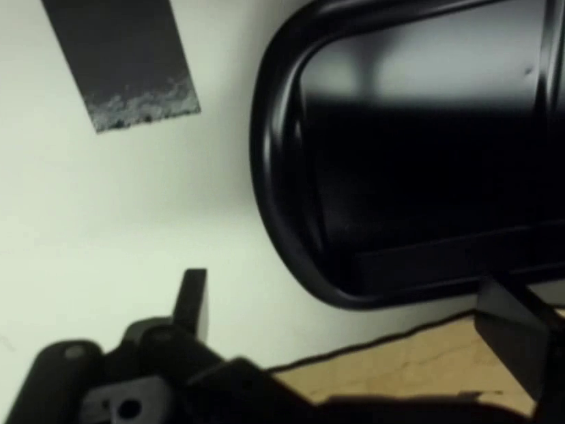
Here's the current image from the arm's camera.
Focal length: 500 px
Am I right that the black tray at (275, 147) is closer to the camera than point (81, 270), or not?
yep
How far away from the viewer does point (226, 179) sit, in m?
0.252
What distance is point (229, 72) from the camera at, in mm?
221
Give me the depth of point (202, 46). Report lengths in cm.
21.4
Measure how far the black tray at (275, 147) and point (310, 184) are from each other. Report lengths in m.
0.052
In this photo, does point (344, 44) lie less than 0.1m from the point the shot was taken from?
nope
